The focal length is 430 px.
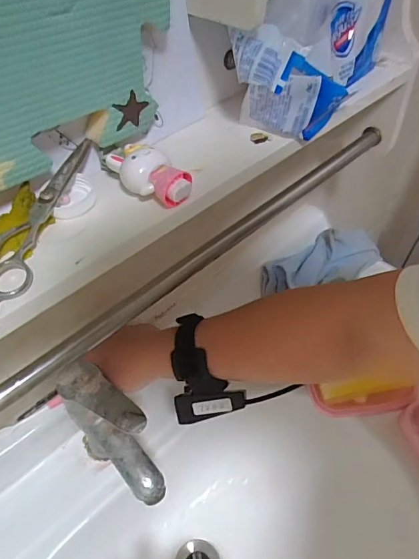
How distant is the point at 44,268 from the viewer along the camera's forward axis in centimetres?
27.5

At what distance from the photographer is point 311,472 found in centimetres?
56.4

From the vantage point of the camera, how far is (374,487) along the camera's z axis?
1.716 ft

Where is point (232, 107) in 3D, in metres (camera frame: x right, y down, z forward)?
(0.023, -0.171, 0.434)

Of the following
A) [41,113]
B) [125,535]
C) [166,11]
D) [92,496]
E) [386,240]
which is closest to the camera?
[41,113]

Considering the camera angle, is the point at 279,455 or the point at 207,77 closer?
the point at 207,77

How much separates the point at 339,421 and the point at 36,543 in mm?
382

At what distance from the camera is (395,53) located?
1.514 ft

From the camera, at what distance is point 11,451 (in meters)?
0.473

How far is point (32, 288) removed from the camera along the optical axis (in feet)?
0.869

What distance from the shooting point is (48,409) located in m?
0.481

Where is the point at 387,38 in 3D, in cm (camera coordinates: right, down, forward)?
(18.0, -24.4, 44.6)

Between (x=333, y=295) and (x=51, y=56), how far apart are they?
0.270 metres

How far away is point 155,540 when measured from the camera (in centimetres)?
55.9

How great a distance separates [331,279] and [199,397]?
33.7 cm

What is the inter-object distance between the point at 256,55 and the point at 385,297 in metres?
0.209

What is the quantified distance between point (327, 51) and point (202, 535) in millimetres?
577

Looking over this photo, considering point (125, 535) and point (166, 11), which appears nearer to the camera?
point (166, 11)

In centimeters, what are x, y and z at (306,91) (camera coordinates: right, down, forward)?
(7.5, -14.6, 34.1)

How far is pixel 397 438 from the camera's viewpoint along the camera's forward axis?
0.523 m

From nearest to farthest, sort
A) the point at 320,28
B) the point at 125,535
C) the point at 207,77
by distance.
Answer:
the point at 320,28
the point at 207,77
the point at 125,535

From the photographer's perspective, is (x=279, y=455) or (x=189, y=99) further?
(x=279, y=455)

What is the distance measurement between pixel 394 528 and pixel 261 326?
31.1cm
